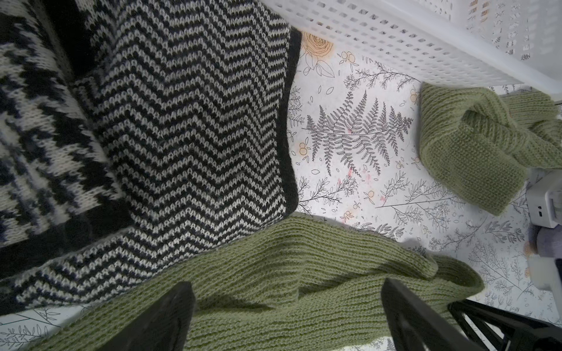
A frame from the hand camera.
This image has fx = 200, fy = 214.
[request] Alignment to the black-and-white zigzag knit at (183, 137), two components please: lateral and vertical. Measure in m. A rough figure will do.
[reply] Left 0.08m, up 0.05m.
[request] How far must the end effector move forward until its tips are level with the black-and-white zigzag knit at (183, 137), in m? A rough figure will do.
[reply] About 0.08m.
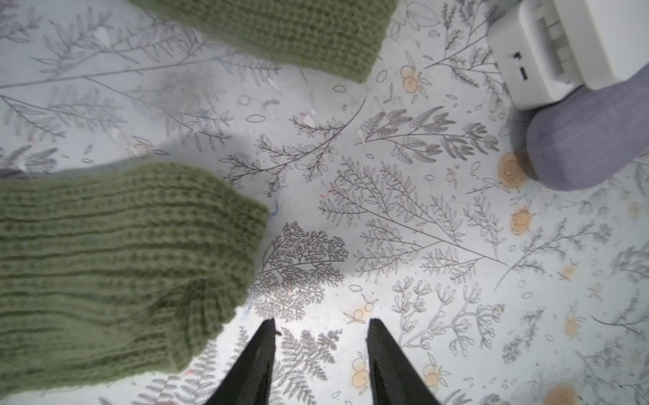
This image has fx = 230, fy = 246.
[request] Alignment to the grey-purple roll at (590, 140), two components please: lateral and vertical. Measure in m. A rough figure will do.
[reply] Right 0.17m, up 0.06m.
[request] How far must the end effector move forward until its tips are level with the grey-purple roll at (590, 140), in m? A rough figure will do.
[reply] About 0.09m.
